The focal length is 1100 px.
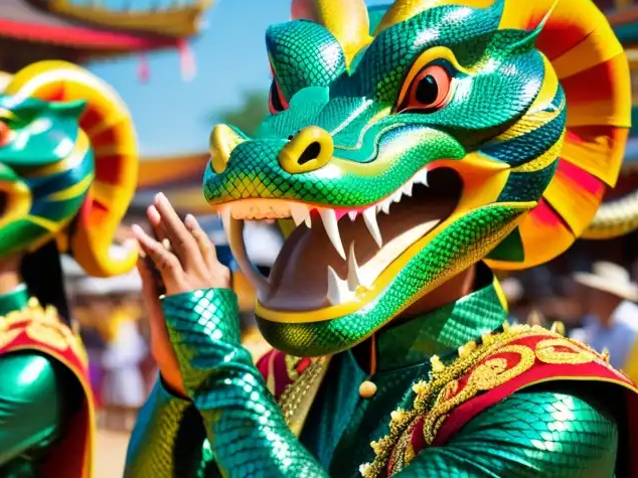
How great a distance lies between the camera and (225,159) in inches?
54.3

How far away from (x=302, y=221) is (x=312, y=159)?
0.09 m

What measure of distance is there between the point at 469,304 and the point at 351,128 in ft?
1.19

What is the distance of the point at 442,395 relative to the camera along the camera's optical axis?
1.50 metres

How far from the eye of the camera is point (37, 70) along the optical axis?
298 centimetres

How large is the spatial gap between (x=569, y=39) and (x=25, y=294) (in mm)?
1589

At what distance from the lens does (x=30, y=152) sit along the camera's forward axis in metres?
2.76

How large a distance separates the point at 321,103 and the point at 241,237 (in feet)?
0.71

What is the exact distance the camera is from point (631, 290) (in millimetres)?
6095

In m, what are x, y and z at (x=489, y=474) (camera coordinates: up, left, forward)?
(-0.28, -0.20, 1.31)

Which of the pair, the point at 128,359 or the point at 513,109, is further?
the point at 128,359

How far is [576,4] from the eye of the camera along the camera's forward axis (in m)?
1.77

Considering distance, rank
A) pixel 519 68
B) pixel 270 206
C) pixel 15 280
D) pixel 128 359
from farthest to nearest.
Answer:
pixel 128 359 → pixel 15 280 → pixel 519 68 → pixel 270 206

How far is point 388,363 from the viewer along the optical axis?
1676 millimetres

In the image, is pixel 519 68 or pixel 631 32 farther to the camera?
pixel 631 32

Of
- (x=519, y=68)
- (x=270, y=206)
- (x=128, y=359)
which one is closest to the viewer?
(x=270, y=206)

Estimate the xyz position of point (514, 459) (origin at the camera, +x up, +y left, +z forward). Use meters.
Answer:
(-0.26, -0.24, 1.32)

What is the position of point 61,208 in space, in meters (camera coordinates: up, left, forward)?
(0.08, 0.65, 2.79)

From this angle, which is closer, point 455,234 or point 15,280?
point 455,234

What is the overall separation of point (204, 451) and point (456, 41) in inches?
28.8

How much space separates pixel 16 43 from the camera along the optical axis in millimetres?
16564

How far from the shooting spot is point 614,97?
1.84 metres

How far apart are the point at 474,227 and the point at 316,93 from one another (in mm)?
292
